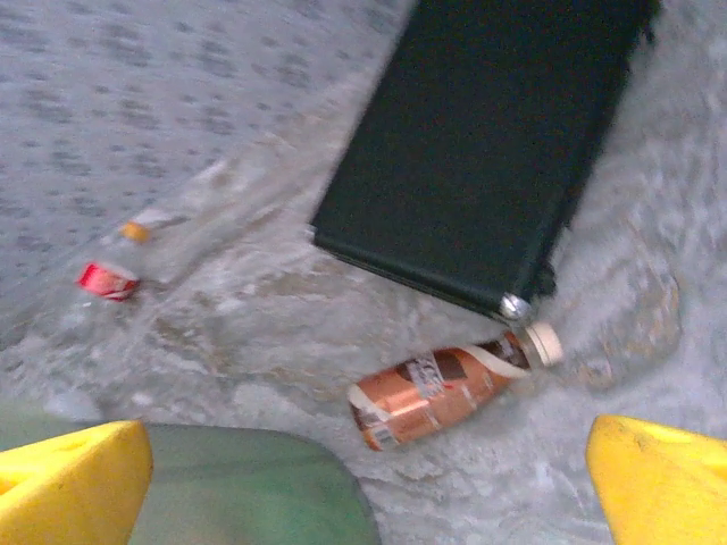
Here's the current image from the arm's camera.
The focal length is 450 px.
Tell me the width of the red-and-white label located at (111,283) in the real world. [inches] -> I'd put it at 1.6 in.
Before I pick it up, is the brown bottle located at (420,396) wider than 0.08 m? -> no
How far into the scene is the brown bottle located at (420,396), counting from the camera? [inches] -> It's roughly 12.7 in from the lens.
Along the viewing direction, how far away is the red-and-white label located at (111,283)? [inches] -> Looks like 20.8 in.
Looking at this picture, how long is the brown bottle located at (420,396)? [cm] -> That's around 16.2 cm.
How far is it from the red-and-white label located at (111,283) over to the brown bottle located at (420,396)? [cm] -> ~40.9 cm
